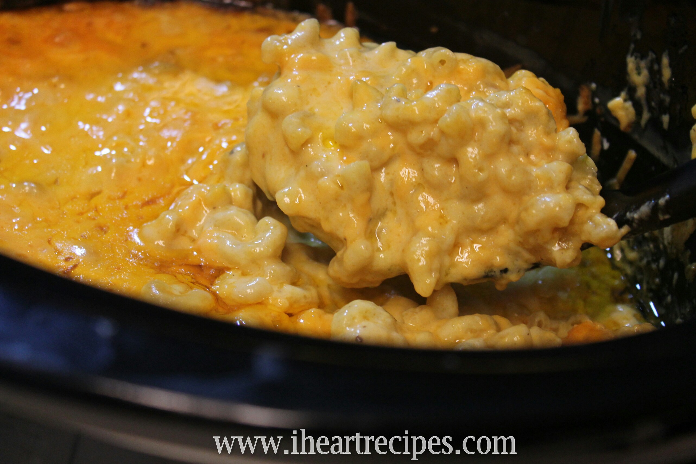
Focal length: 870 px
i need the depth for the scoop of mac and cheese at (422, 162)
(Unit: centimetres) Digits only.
27

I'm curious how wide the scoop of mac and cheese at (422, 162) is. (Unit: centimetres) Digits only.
7

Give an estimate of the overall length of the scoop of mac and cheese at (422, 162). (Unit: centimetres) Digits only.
12

